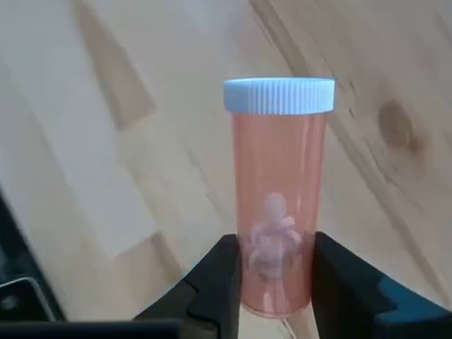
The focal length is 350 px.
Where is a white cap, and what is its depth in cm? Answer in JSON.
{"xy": [257, 96], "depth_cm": 8.0}
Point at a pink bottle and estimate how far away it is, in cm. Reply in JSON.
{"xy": [279, 107], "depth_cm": 7.9}
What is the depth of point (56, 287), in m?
0.241
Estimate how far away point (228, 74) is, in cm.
21.4
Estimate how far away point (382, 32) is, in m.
0.196
